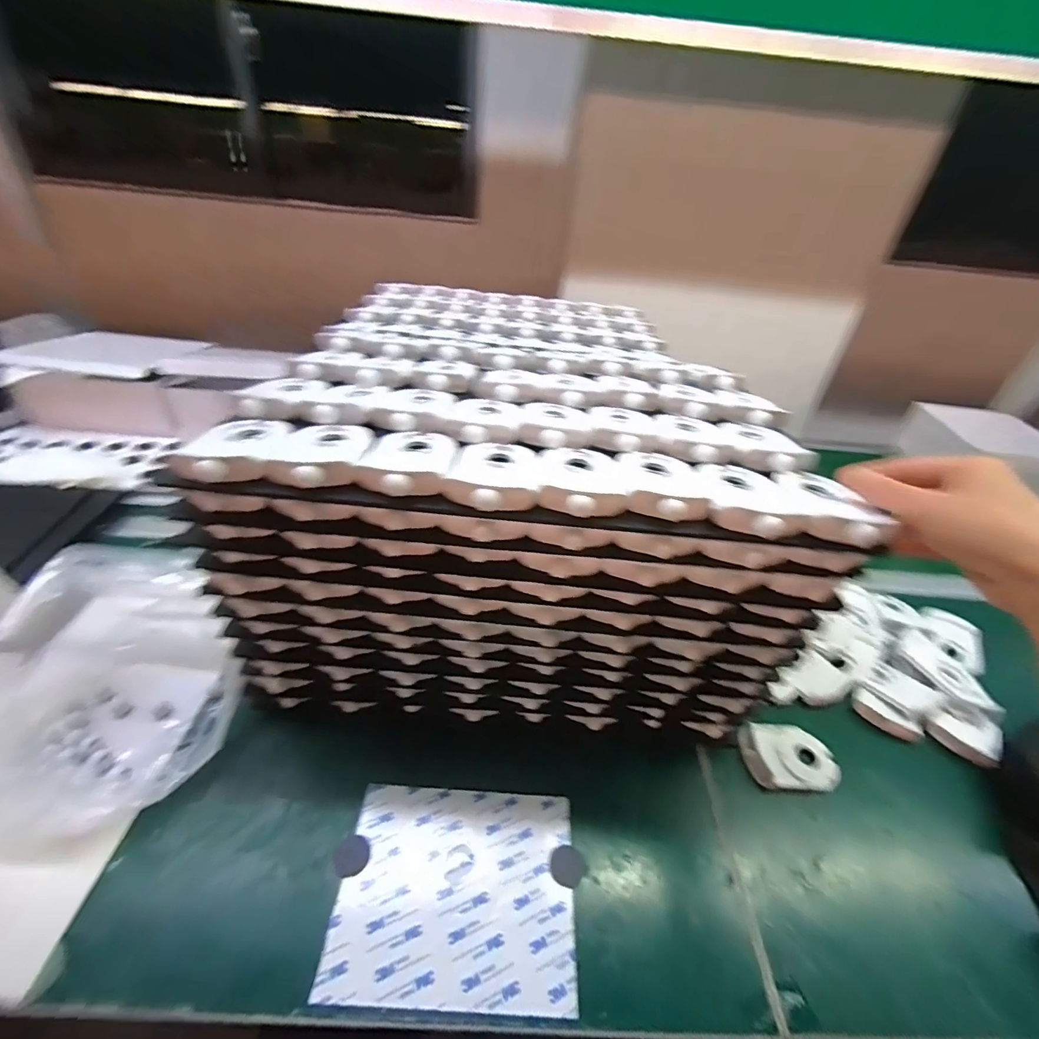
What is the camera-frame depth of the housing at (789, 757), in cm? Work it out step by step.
Opposite edges: (741, 757), (838, 764)
Real size parallel to the image plane ≈ 9.6 cm
Apparent size = √((838 - 741)² + (764 - 757)²) = 97 px
Focal length ≈ 470 px
Distance = focal length × real size / apparent size = 470 × 9.6 / 97 = 46.5 cm
